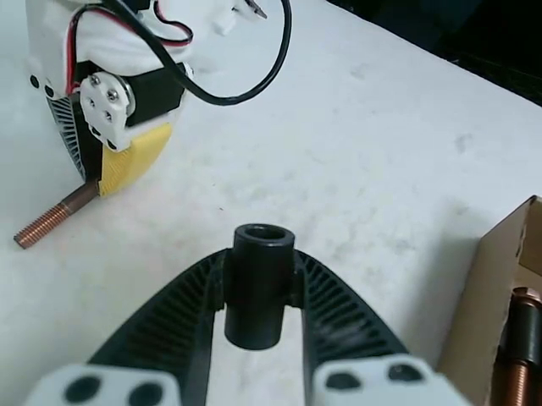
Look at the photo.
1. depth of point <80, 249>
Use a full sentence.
From where the picture was taken, point <80, 249> is about 20.8 cm away.
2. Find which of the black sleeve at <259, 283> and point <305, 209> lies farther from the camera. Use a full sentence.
Given the black sleeve at <259, 283> and point <305, 209>, the farther one from the lens is point <305, 209>.
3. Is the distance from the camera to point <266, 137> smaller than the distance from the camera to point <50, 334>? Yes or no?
no
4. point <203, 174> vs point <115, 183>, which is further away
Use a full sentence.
Measured from the camera, the farther of point <203, 174> and point <115, 183> is point <203, 174>.
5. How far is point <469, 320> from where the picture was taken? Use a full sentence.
Point <469, 320> has a depth from the camera of 21.2 cm.
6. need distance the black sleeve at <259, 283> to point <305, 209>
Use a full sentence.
As the crow flies, the black sleeve at <259, 283> to point <305, 209> is 13.7 cm.
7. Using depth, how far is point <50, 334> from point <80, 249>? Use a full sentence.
Going straight from point <50, 334> to point <80, 249> covers 4.6 cm.
